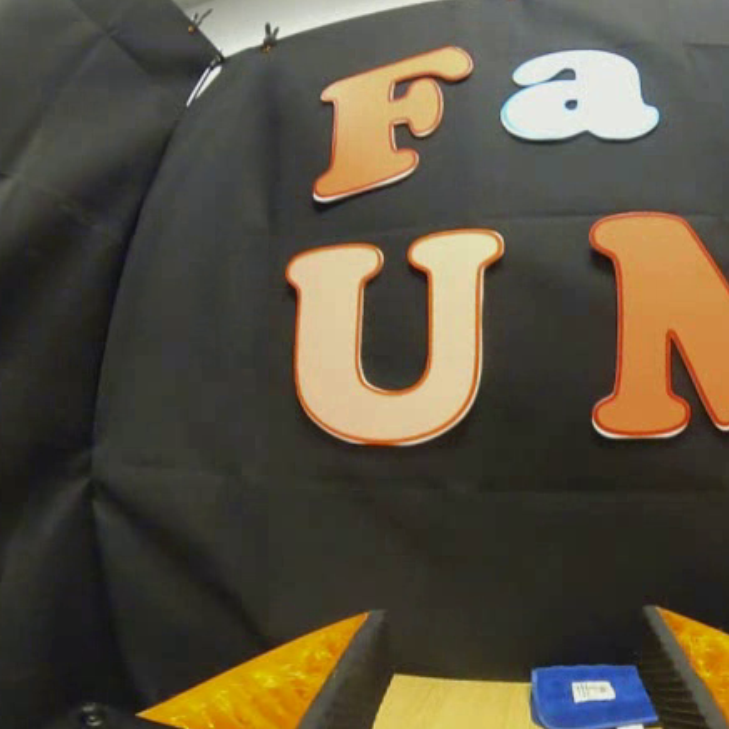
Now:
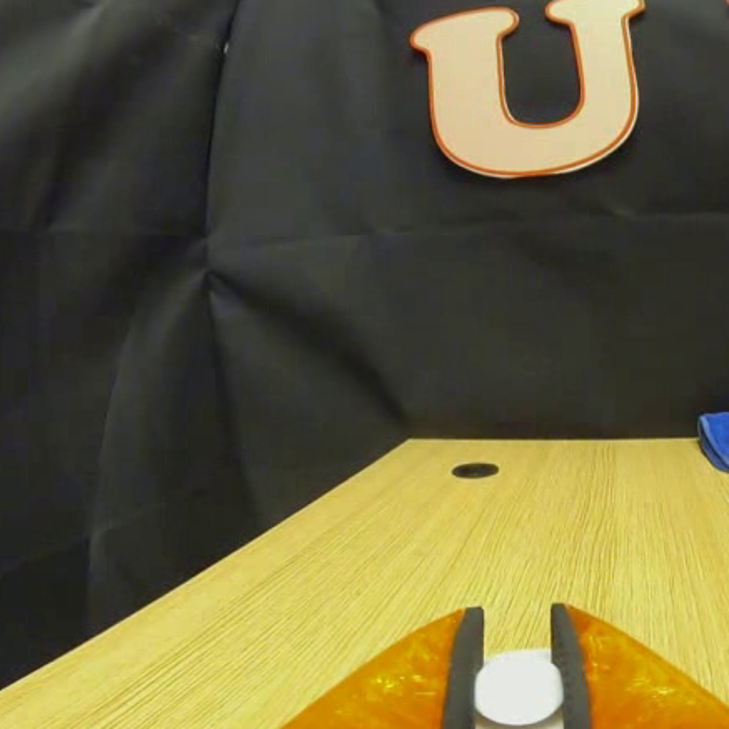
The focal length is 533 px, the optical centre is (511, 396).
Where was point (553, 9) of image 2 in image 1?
[415, 251]
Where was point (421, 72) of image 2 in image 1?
[291, 310]
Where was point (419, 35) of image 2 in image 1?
[294, 267]
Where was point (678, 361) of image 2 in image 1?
[508, 619]
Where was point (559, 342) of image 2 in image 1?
[395, 594]
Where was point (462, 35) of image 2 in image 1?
[331, 275]
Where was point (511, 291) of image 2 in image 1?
[352, 543]
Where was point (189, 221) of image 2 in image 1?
[80, 432]
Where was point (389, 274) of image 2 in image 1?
[248, 512]
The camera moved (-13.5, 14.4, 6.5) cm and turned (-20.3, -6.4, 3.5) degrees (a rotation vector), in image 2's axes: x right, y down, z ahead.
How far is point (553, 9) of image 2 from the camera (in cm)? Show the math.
Match in image 1: (415, 251)
Lens distortion: too large to triangulate
Estimated depth ~ 55.3 cm
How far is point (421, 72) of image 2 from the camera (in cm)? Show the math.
Match in image 1: (291, 310)
Lens distortion: too large to triangulate
Estimated depth ~ 62.3 cm
